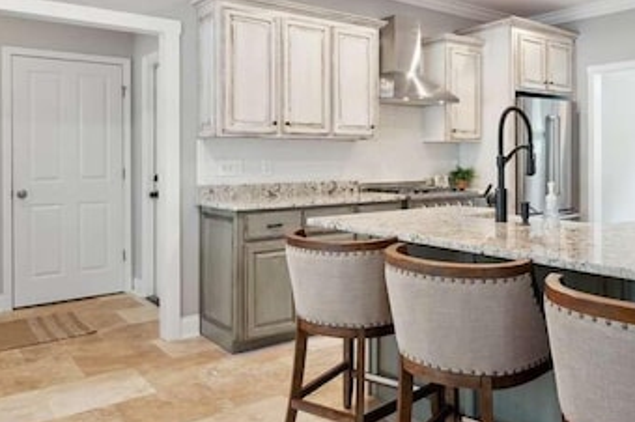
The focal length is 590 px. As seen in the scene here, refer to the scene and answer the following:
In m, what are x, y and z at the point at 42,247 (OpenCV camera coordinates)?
(-2.23, 0.27, 5.37)

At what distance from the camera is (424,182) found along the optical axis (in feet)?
17.9

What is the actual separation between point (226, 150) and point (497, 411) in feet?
9.14

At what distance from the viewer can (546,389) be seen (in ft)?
6.78

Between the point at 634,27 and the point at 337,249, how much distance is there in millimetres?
4348

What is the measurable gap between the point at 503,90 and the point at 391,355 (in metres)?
3.16

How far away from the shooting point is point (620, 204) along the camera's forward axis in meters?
6.38

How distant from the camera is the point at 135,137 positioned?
5595mm

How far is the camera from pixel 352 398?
115 inches

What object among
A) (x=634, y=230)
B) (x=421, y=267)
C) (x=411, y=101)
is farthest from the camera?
(x=411, y=101)

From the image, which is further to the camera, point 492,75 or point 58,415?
point 492,75

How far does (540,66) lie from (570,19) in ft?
2.58

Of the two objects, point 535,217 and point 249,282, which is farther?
point 249,282

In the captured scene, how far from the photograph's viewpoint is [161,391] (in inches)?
133

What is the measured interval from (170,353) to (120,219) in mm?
2087

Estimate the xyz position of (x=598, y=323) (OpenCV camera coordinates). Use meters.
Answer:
(0.61, 0.25, 1.22)

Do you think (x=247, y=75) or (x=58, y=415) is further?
(x=247, y=75)

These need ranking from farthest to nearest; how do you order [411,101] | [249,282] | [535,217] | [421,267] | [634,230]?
[411,101], [249,282], [535,217], [634,230], [421,267]

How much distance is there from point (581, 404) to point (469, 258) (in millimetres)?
1005

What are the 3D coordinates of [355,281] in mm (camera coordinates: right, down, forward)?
(153, 255, 2222)

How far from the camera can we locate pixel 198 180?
429 cm

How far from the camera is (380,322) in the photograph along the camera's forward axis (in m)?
2.26

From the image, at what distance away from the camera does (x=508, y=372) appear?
1.72 meters
